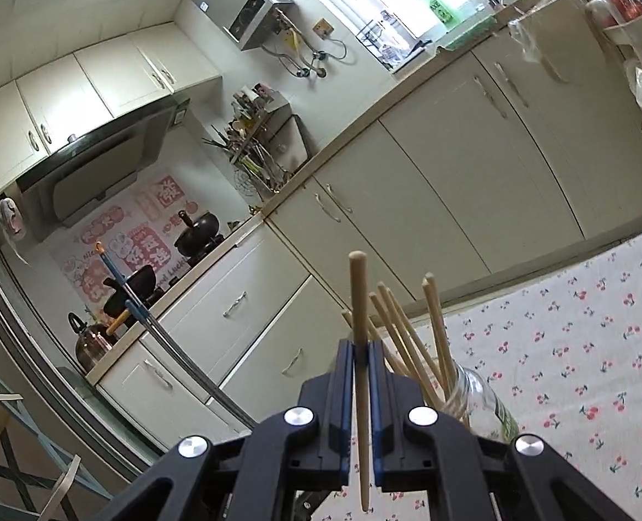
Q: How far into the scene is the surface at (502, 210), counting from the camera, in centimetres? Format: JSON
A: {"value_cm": 94.5}
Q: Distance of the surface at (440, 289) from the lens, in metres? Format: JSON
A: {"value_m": 1.280}
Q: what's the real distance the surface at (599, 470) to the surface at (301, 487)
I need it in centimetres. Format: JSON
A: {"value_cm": 24.0}
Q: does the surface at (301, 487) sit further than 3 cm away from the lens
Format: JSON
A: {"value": true}
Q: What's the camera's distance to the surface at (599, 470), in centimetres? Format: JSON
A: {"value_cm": 14.6}
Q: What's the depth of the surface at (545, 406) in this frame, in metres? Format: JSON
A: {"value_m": 0.236}
